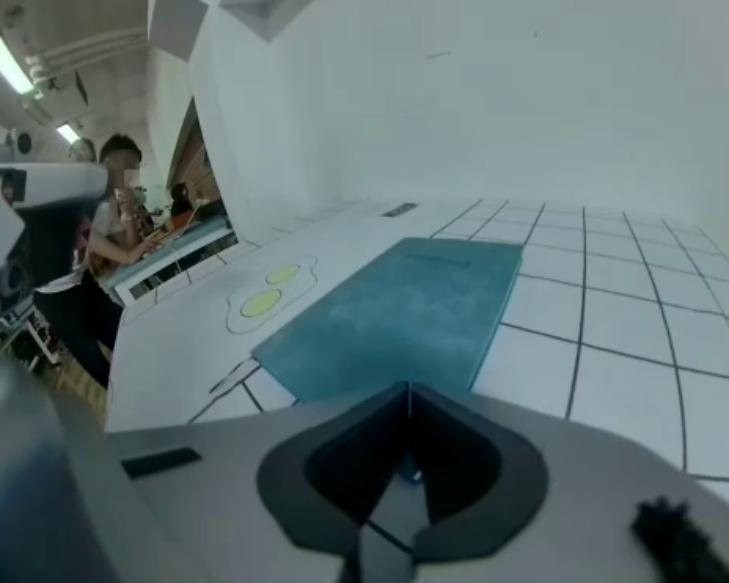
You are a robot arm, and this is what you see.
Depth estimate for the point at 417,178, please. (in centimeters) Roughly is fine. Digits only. 48
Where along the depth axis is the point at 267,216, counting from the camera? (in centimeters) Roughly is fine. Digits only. 76
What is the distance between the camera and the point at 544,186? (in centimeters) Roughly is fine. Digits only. 30
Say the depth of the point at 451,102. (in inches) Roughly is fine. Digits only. 13
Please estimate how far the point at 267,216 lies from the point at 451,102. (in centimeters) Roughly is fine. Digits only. 65
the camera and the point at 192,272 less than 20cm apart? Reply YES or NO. NO
